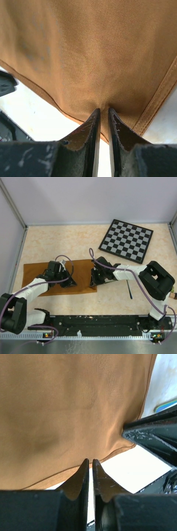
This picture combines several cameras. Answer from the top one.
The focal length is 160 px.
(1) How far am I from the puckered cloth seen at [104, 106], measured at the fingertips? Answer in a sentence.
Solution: Right now, the puckered cloth seen at [104, 106] is 0.4 cm from the gripper tips.
